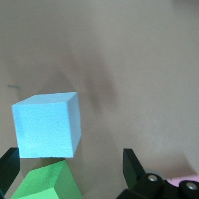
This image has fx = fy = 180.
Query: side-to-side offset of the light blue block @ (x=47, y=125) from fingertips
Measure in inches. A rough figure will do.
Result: 1 inch left or so.
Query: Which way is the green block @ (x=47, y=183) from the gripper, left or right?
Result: The green block @ (x=47, y=183)? left.
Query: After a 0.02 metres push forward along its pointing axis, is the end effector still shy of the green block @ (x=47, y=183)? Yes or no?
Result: yes
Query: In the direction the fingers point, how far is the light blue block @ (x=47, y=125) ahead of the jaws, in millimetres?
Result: The light blue block @ (x=47, y=125): 11 millimetres.
